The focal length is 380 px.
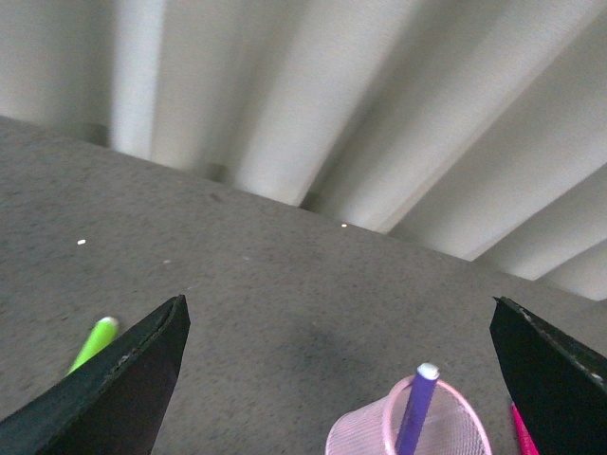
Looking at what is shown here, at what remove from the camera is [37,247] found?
1.052 ft

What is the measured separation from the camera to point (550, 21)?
0.998 feet

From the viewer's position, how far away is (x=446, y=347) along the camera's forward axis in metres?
0.447

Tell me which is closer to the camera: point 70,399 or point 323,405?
point 70,399

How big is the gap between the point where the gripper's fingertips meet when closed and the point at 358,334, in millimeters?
320

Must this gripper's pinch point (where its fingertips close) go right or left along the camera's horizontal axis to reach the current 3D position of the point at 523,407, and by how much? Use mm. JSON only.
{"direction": "right", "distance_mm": 43}

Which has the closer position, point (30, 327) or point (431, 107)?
point (30, 327)

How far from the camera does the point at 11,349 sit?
267 mm

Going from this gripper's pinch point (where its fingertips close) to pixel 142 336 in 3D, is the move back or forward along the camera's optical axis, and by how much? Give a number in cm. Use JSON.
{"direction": "back", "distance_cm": 2.2}

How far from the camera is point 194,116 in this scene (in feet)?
1.309

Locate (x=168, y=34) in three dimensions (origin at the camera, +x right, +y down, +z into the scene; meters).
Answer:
(-0.115, -0.168, 0.318)

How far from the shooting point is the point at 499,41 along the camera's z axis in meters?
0.331

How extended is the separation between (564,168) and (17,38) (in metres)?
0.578

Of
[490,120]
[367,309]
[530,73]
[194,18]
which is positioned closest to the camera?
[194,18]

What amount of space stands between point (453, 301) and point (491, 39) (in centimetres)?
31.8

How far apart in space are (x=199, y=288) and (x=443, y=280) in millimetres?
338

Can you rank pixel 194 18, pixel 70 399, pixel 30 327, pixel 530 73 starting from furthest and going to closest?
pixel 530 73, pixel 194 18, pixel 30 327, pixel 70 399

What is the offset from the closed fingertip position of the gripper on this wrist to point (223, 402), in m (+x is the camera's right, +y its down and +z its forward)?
(-0.074, 0.115, 0.203)

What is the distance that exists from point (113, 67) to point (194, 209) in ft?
0.527

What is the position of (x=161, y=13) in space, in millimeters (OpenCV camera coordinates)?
(-115, -178, 303)

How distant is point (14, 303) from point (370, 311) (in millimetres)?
333

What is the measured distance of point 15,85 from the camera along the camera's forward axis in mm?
372

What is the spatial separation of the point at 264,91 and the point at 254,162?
3.51 inches

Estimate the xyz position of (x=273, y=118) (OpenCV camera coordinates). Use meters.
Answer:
(-0.032, -0.124, 0.405)

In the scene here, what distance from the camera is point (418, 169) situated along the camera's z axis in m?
0.436

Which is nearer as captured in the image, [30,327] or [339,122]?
[30,327]

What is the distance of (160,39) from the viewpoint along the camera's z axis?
0.320 meters
